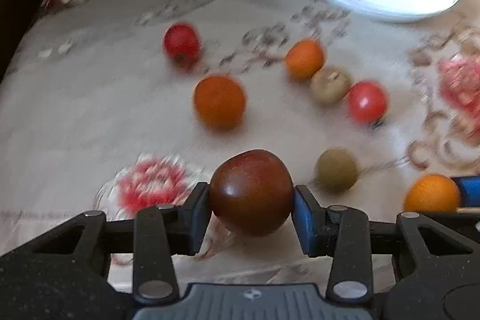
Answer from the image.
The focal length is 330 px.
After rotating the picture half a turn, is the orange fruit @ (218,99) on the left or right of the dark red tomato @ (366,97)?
right
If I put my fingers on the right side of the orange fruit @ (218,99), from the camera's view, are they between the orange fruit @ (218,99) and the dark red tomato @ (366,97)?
yes
